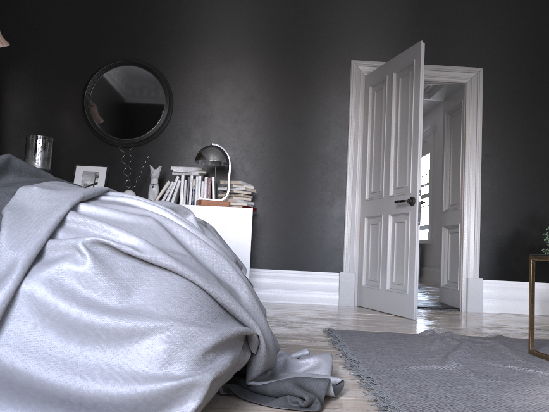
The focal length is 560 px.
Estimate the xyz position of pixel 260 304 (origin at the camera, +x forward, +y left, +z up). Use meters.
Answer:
(2.10, 0.05, -0.37)

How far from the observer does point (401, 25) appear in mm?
5902

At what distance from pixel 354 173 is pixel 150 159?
2.09 m

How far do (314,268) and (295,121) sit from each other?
152 cm

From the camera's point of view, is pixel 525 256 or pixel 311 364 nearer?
pixel 311 364

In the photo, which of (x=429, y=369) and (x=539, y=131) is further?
(x=539, y=131)

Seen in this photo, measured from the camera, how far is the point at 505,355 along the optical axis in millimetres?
3042

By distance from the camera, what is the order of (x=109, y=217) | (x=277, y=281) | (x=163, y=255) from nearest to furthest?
(x=163, y=255) < (x=109, y=217) < (x=277, y=281)

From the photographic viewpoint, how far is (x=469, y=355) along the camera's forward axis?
298 centimetres

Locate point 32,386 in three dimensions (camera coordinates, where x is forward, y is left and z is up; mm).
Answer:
(1449, 625, -465)

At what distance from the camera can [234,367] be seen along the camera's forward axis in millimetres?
1843

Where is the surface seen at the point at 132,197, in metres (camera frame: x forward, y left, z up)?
(2.15, 0.54, 0.03)

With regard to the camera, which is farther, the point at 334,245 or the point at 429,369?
the point at 334,245

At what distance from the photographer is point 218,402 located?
187cm

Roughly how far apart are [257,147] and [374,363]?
3440mm

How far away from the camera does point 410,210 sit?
4.79 metres

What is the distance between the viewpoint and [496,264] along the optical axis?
18.8ft

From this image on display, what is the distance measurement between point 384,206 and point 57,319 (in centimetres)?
407

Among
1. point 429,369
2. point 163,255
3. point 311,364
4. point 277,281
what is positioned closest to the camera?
point 163,255

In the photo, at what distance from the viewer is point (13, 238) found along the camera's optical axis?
5.25 ft

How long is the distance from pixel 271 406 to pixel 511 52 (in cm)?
532

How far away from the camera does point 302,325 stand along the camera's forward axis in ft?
12.9

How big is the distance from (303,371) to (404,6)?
4.80 m
